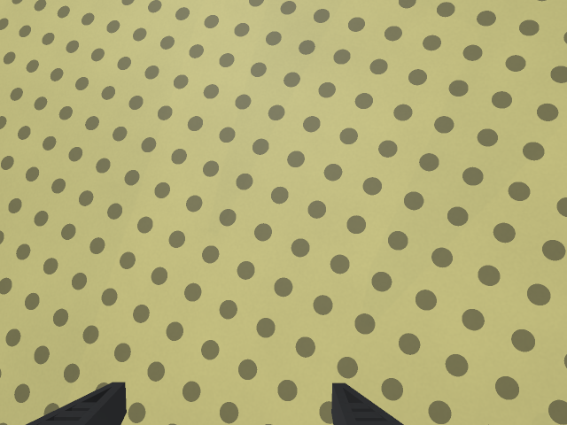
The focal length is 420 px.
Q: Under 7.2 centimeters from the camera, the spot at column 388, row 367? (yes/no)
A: no
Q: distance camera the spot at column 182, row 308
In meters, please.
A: 0.115 meters
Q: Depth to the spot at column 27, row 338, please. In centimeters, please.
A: 12.2 centimeters
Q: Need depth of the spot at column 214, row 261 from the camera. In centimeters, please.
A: 11.6 centimeters
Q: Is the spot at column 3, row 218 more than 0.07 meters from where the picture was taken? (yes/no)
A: yes
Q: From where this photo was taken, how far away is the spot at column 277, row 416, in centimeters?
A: 10.3 centimeters
